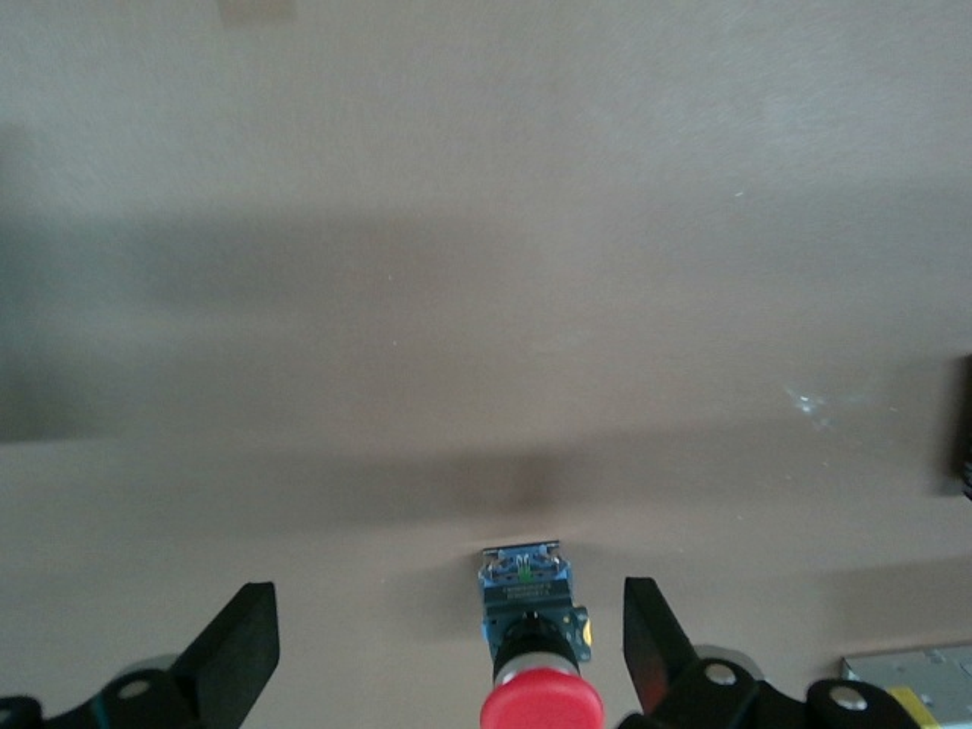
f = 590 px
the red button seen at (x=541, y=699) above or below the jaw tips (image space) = Below
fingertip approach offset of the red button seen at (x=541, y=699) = 1.0 centimetres
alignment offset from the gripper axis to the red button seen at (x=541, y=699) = Right by 2.6 centimetres / down by 3.8 centimetres
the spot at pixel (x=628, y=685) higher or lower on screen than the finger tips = Lower
